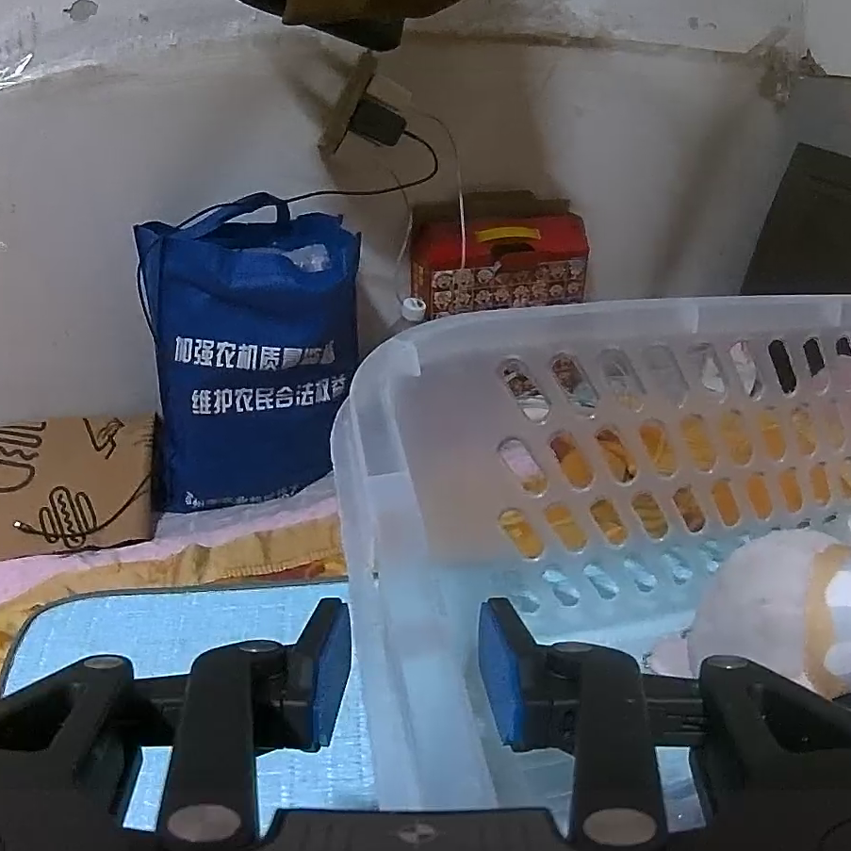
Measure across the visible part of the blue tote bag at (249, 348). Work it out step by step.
Actual size ~ 24.0 cm
Endpoints: (158, 358), (356, 338)
Size in pixels = sqrt((356 - 158)**2 + (358 - 338)**2) = 199 px
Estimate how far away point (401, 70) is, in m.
0.819
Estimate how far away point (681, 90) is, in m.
0.963
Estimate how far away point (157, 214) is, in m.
0.801
